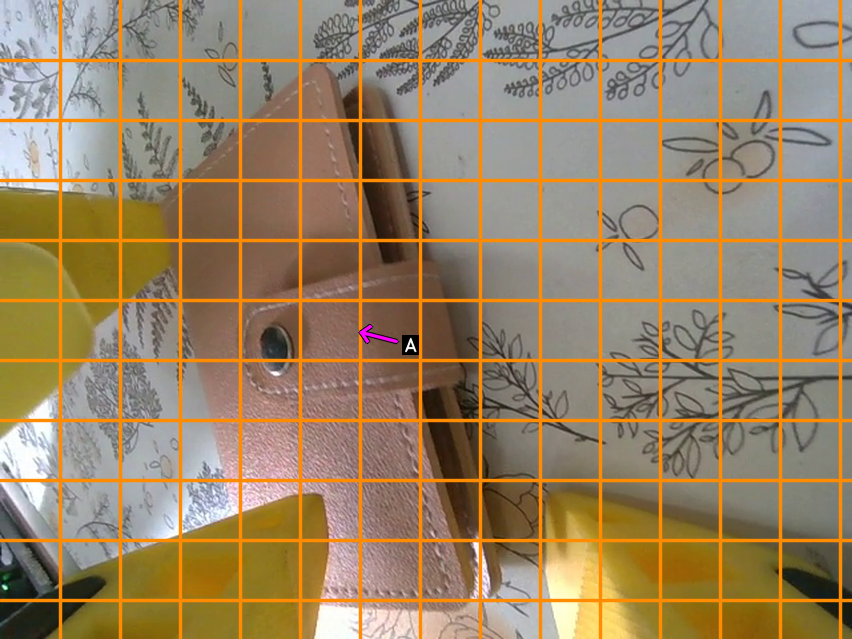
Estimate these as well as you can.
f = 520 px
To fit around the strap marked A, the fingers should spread 2.1 cm.
